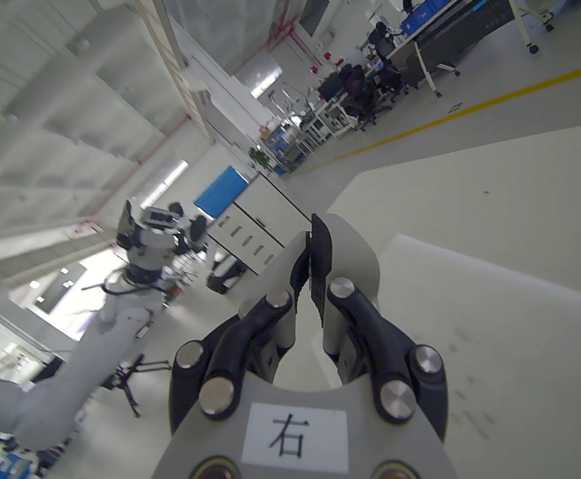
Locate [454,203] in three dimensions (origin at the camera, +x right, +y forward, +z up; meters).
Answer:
(0.209, 0.301, 0.047)

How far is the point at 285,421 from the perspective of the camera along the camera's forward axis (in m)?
0.054

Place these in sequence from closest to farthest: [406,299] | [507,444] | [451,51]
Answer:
[507,444] → [406,299] → [451,51]

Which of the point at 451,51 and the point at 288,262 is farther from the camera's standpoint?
the point at 451,51

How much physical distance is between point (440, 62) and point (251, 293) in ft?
11.791

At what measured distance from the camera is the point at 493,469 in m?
0.128

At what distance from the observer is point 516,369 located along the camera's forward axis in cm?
15.0

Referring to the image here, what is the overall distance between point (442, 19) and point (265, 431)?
11.048 ft

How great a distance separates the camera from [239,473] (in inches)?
1.86

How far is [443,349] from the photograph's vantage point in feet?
0.645

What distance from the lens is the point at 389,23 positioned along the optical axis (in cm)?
342.7

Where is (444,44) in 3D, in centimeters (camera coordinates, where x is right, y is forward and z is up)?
(161.6, 232.5, 204.9)

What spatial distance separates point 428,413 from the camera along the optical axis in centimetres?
5.8

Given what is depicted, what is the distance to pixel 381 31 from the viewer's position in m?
3.472

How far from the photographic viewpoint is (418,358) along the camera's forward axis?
67 mm

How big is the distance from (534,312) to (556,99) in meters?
1.924

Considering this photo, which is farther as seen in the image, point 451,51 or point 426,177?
point 451,51

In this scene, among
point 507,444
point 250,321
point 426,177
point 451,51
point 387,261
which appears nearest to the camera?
point 250,321

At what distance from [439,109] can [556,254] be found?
2.933 meters

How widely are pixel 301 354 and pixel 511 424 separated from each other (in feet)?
0.803

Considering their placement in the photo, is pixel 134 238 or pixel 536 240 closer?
pixel 536 240

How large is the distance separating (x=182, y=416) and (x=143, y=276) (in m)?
0.428

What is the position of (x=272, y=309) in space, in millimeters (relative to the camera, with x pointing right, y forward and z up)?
(-6, 85, -23)
